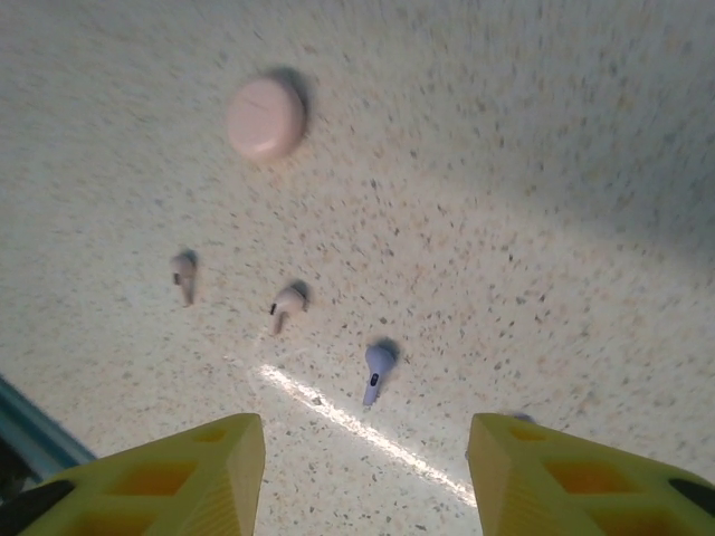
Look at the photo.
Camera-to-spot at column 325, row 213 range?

Its depth is about 9.9 inches.

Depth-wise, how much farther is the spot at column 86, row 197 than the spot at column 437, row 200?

I'd say 3.8 inches.

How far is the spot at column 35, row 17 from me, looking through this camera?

13.7 inches, roughly.

